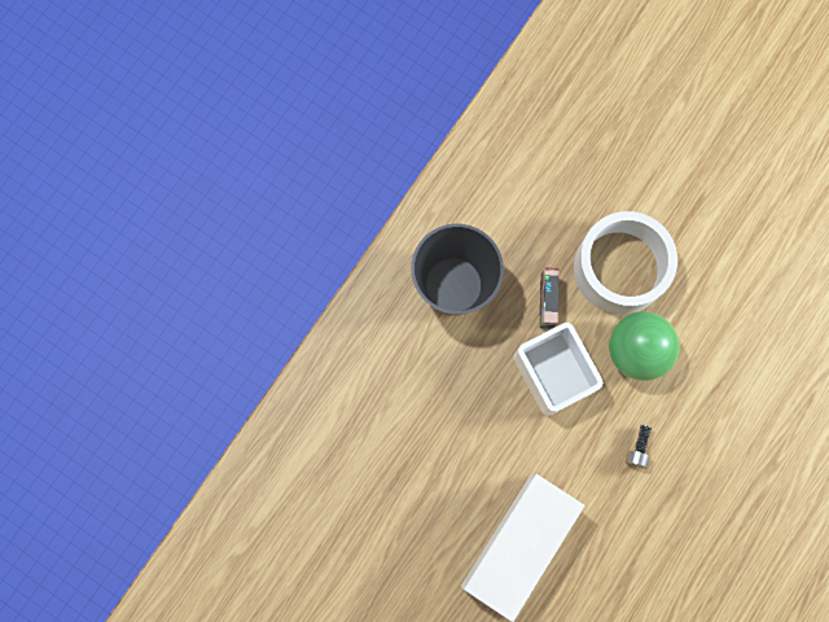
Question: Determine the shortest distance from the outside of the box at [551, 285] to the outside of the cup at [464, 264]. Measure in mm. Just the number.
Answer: 50

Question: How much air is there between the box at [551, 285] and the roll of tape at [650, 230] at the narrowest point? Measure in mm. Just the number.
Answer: 20

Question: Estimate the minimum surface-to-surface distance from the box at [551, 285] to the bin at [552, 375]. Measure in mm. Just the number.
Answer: 4

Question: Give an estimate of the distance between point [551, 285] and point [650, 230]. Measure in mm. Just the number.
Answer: 112

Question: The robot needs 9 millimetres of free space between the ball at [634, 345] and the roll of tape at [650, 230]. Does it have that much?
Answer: No

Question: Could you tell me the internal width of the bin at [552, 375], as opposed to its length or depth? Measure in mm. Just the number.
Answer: 49

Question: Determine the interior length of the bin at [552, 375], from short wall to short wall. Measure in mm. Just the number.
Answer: 61

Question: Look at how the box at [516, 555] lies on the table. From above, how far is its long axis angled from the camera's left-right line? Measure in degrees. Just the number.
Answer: 57

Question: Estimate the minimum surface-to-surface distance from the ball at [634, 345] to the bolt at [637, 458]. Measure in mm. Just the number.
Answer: 42

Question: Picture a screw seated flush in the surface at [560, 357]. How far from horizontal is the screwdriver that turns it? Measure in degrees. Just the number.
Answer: 90

